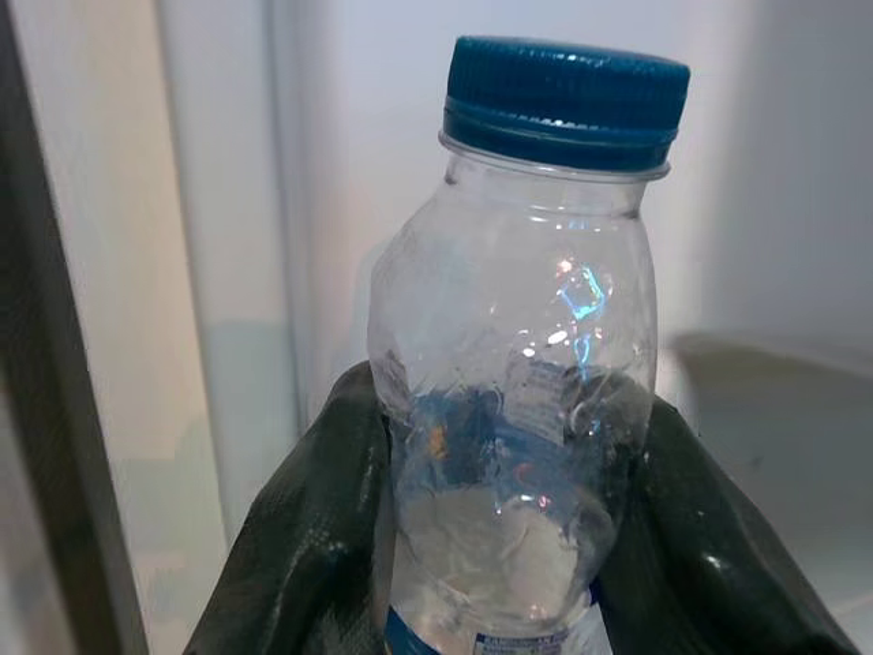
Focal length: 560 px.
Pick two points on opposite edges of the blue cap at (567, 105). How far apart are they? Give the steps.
Physical size ≈ 2.9 cm
Edges: (446, 87), (679, 122)
Apparent size = √((679 - 446)² + (122 - 87)²) = 236 px
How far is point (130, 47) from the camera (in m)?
0.102
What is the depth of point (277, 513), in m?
0.063
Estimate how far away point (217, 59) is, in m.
0.105
